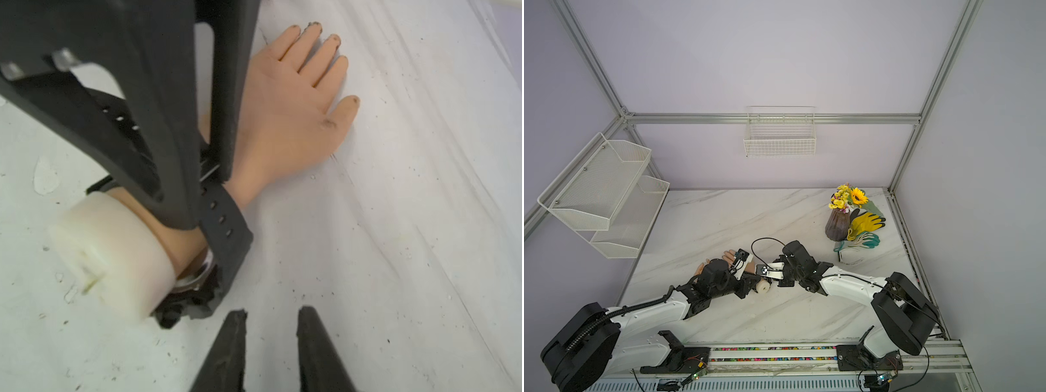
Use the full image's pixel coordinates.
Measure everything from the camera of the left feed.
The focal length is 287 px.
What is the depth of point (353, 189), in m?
0.243
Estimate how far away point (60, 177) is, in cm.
15.5
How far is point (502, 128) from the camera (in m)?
0.390
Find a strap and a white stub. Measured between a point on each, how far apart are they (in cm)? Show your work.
Strap: pixel (224, 220), depth ≈ 11.7 cm
White stub: pixel (113, 252), depth ≈ 9.4 cm
Gap in the image plane ≈ 3.3 cm
Depth gap = 11.7 − 9.4 = 2.3 cm
Total distance = √(gap in the image plane² + depth gap²) = √(3.3² + 2.3²) = 4.0 cm
